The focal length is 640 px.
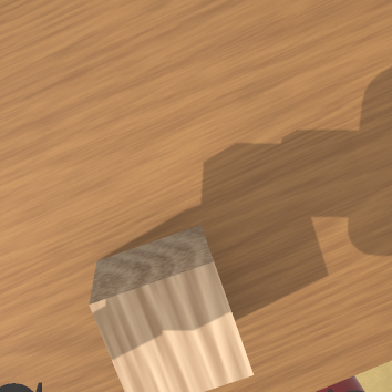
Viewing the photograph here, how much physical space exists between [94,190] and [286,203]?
59 millimetres

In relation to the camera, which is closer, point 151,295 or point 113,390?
point 151,295

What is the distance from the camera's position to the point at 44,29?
0.18 metres

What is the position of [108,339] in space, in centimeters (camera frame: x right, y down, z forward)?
(-2.3, 3.8, 16.9)

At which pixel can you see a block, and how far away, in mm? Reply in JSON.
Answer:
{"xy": [168, 318], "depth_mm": 169}

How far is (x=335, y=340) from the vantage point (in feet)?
0.70

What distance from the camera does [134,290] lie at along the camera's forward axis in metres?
0.17

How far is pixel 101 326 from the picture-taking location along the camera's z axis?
0.17m

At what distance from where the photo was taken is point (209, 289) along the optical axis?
16.8 centimetres

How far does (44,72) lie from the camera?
185mm

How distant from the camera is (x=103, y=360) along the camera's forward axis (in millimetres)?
208

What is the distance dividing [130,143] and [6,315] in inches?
2.68

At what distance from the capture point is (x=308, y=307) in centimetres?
21.0

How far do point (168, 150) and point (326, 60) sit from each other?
0.05 meters

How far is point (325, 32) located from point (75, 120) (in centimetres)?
7.8

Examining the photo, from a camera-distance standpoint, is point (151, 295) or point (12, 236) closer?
point (151, 295)

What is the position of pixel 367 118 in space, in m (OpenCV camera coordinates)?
(0.051, -0.024, 0.197)
